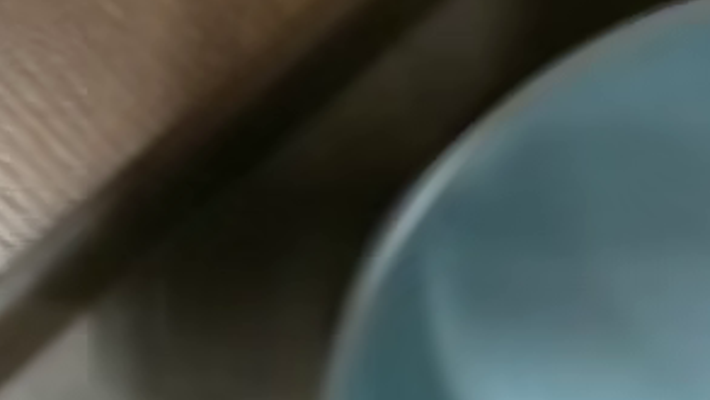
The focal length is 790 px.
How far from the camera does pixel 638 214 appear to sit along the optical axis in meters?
0.141

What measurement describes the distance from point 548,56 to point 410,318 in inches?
2.05

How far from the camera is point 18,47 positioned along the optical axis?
0.126m

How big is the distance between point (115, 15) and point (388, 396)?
0.258 ft

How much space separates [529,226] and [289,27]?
0.053 metres

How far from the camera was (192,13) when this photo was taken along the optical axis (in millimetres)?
131

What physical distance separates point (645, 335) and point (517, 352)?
0.023 metres

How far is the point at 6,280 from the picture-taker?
0.425ft

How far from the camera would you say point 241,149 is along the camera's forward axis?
0.136 m

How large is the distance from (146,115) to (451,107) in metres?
0.053

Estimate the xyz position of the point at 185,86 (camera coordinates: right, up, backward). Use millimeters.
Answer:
(-29, 19, -132)

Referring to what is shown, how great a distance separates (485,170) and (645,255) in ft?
0.107

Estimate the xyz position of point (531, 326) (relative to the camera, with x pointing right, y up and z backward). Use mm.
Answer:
(31, -22, -144)

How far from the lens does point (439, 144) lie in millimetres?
143

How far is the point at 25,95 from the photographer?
12.7cm

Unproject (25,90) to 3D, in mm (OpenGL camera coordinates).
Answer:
(-56, 19, -127)

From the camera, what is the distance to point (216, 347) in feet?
0.456

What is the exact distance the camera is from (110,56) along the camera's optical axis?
5.08 inches
